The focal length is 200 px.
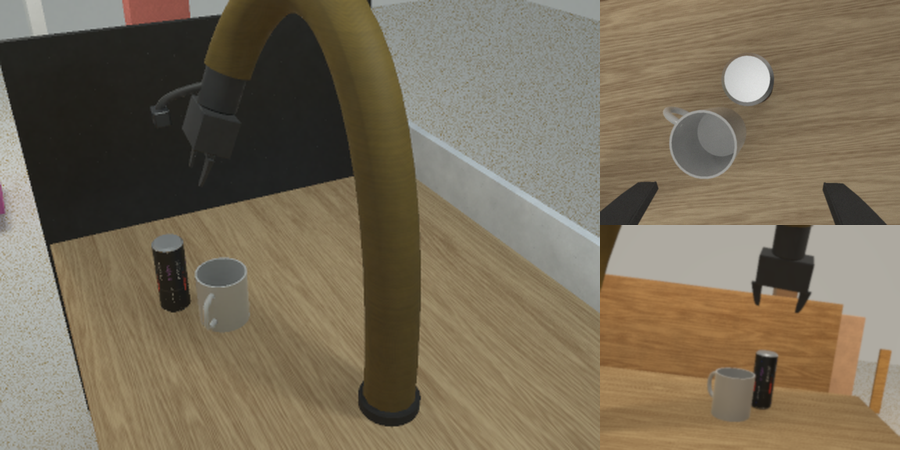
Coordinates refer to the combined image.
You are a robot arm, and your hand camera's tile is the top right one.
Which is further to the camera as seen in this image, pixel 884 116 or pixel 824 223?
pixel 824 223

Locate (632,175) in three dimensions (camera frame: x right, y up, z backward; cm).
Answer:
(-21.3, -11.4, -36.3)

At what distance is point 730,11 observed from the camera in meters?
0.33

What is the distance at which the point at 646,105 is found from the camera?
35.2cm

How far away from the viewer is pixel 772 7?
318 mm

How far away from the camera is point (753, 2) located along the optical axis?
0.32 m

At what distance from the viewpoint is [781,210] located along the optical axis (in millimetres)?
339

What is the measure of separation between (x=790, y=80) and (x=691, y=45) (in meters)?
0.17

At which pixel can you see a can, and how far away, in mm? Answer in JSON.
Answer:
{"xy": [747, 79], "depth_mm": 196}

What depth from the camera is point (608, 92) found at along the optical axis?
1.173 feet

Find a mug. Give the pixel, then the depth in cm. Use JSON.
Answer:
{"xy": [705, 140], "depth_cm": 34.0}

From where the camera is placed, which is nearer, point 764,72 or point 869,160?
point 764,72

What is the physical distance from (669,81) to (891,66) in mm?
355

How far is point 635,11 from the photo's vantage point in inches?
13.47

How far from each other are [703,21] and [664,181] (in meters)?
0.28

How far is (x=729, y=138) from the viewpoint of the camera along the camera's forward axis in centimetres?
33.6

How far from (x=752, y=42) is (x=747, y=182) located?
233 mm

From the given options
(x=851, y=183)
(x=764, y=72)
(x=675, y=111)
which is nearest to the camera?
(x=764, y=72)

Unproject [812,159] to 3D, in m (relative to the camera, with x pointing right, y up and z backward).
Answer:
(0.101, -0.077, -0.328)
